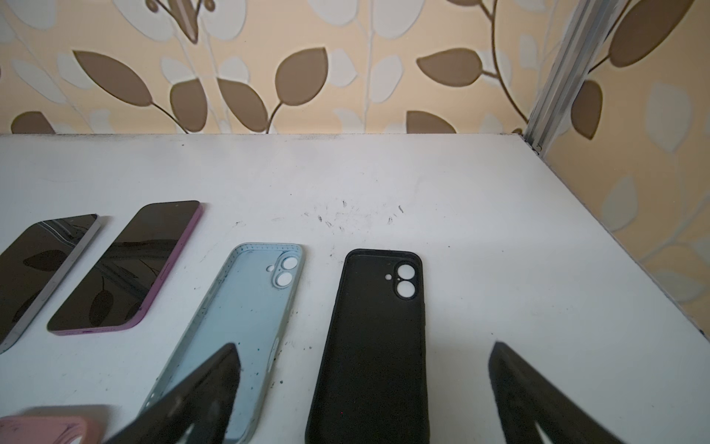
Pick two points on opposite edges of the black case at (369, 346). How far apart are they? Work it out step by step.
Actual size ≈ 7.5 cm
Opposite edges: (325, 346), (425, 346)
Size in the image = 425 - 325 = 100 px
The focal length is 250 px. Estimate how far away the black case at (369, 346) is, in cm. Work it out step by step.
Distance = focal length * actual size / size in the image = 250 * 7.5 / 100 = 18.8 cm
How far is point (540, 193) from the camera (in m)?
0.32
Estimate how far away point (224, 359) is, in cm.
8.9
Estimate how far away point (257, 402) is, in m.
0.17
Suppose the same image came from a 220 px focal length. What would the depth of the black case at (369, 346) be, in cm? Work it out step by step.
Distance = focal length * actual size / size in the image = 220 * 7.5 / 100 = 16.5 cm
